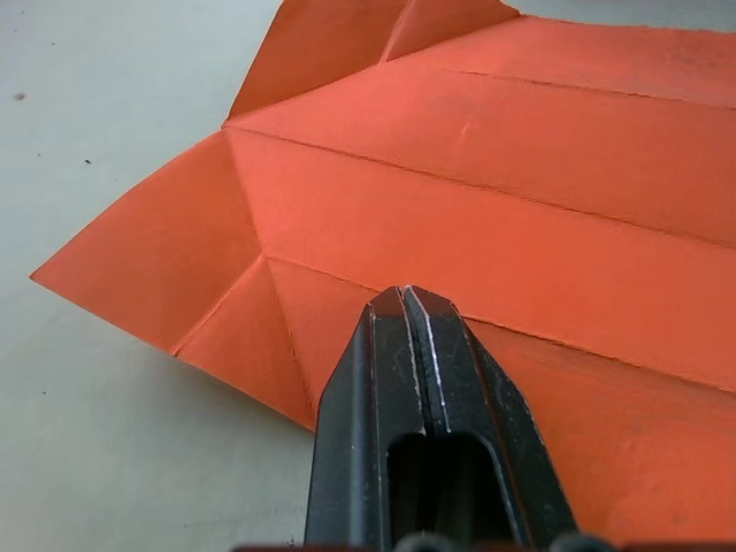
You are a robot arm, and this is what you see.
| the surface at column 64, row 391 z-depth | 10.2 cm |
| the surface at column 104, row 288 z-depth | 10.1 cm |
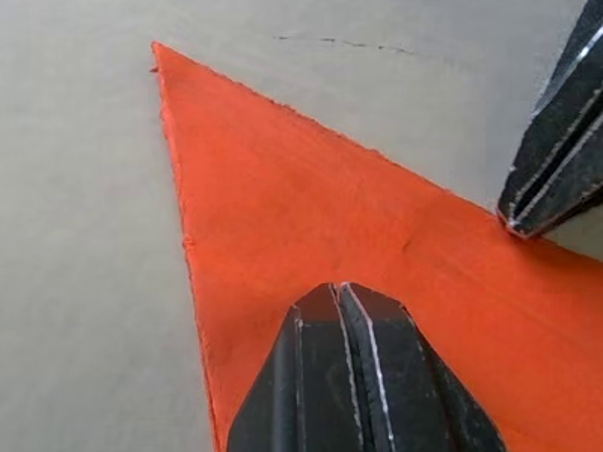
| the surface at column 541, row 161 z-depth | 10.3 cm |
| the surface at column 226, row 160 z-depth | 11.4 cm |
